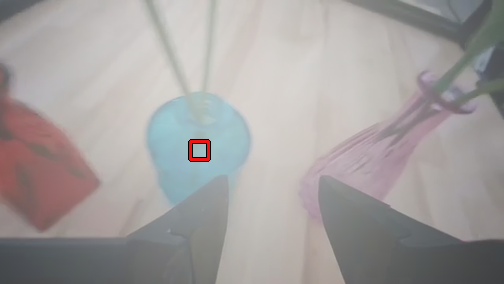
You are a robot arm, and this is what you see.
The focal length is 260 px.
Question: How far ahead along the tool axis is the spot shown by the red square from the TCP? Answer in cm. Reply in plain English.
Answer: Moving straight along its axis, the tool tip reaches the level of the spot shown by the red square after 5.3 centimeters.

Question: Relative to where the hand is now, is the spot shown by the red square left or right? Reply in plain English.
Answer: Relative to the gripper, the spot shown by the red square is on the left.

